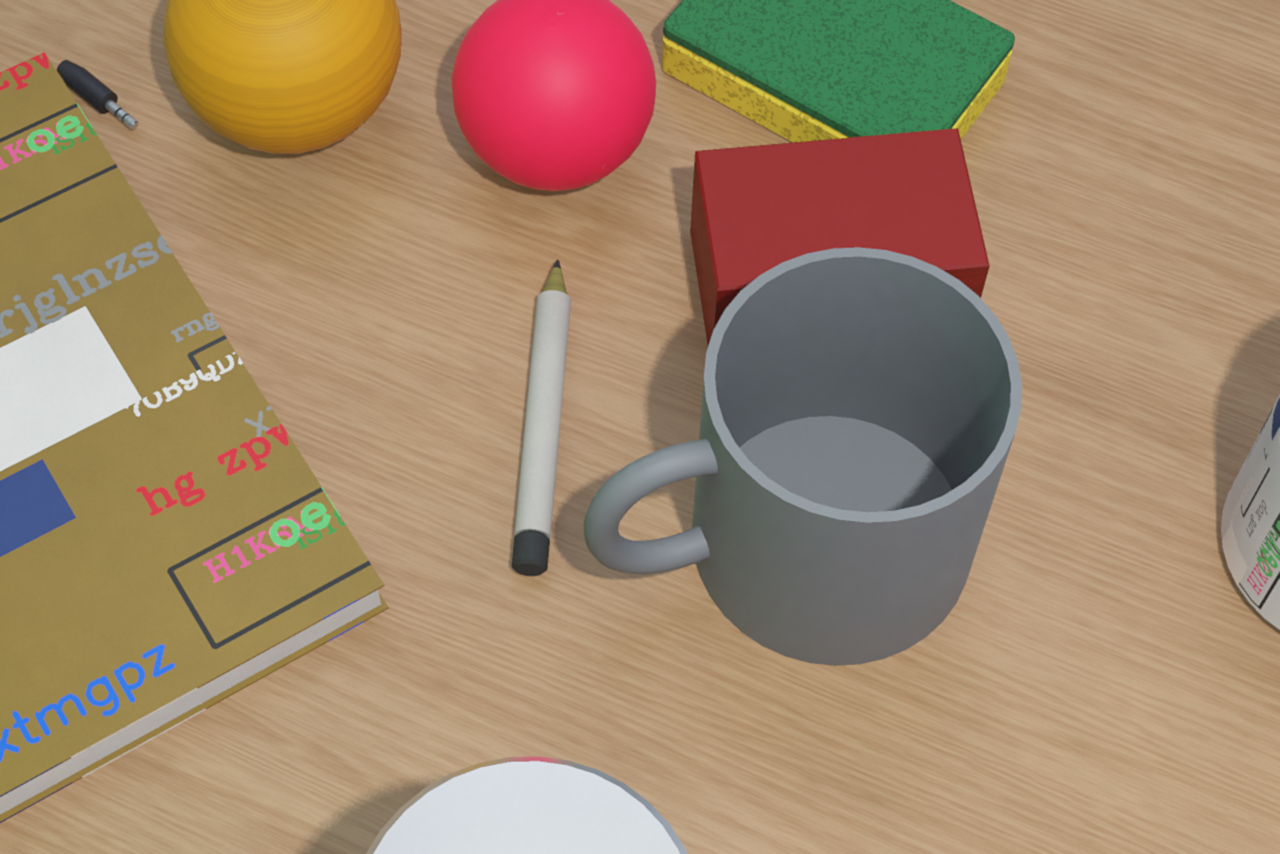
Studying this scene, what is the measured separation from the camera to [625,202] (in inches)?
29.90

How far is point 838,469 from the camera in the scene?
70.7 cm

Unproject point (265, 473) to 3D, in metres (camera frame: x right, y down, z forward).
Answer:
(-0.114, 0.014, 0.689)

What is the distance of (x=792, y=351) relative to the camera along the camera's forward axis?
0.676 metres

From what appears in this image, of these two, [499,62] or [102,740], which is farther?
[499,62]

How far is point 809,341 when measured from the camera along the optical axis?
67.4 centimetres

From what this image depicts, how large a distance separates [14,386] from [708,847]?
256 millimetres

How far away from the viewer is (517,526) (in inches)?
27.18

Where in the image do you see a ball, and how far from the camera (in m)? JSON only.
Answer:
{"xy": [553, 90], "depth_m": 0.708}

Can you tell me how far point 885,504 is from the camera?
70.1cm

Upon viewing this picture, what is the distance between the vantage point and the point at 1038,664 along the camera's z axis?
0.680m

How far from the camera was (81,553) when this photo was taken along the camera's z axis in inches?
26.56

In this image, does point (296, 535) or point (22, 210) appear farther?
point (22, 210)

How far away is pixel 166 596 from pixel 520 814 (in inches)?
7.87

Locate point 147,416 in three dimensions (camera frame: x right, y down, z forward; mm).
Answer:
(-151, -3, 698)

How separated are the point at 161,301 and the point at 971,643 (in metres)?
0.274

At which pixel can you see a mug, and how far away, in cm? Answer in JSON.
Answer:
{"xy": [842, 430], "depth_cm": 71.4}

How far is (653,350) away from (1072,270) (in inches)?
5.59
